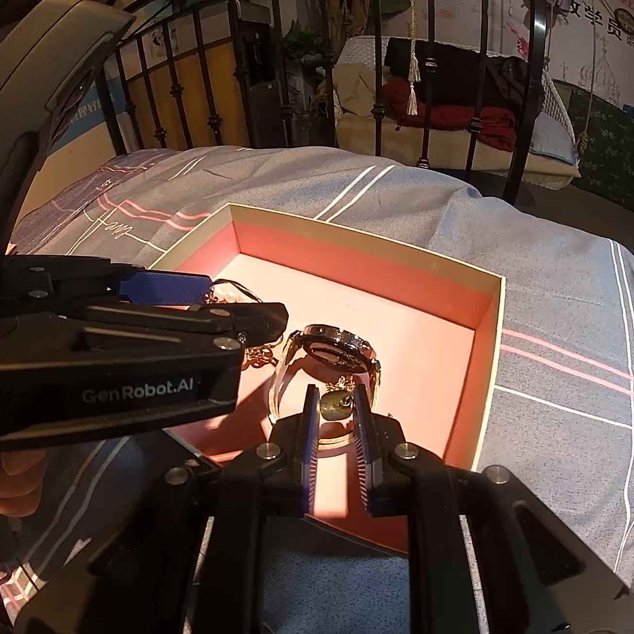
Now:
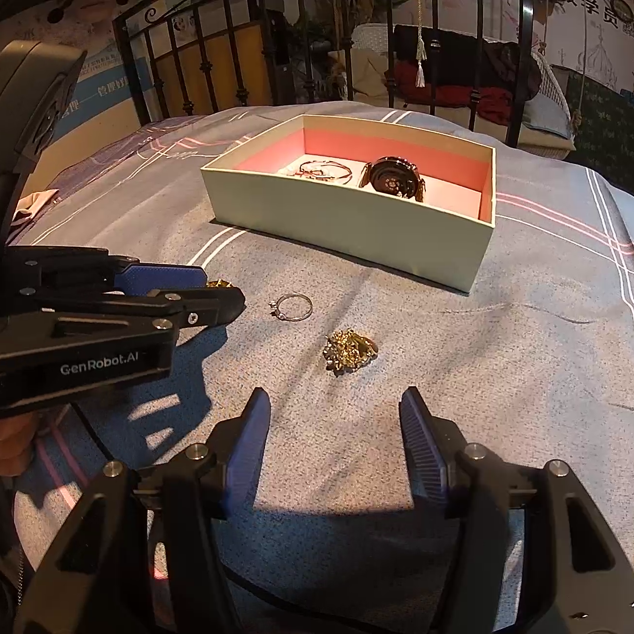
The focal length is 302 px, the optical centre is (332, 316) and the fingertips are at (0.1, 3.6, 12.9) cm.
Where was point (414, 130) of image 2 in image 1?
[383, 241]
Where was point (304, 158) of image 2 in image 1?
[237, 261]
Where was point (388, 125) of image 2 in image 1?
[343, 228]
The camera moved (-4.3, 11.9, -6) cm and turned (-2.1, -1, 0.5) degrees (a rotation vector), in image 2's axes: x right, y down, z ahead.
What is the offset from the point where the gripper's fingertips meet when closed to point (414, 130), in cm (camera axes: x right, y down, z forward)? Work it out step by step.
In image 1: (383, 241)
Lens distortion: too large to triangulate
Depth by eye: about 23.0 cm
Right of the camera: about 7.5 cm
Down from the camera: about -17.0 cm
From the fingertips = (right, down, depth) - fingertips = (7.5, -17.0, 23.0) - (0.1, 3.6, 12.9) = (7.4, -20.6, 10.1) cm
Is that point where the fingertips would close? no
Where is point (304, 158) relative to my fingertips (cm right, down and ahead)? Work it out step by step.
In image 1: (237, 261)
Lens distortion: too large to triangulate
Depth by eye: about 29.1 cm
Right of the camera: about -3.0 cm
Down from the camera: about -17.0 cm
From the fingertips = (right, down, depth) - fingertips = (-3.0, -17.0, 29.1) - (0.1, 3.6, 12.9) = (-3.1, -20.6, 16.2) cm
Is that point where the fingertips would close? no
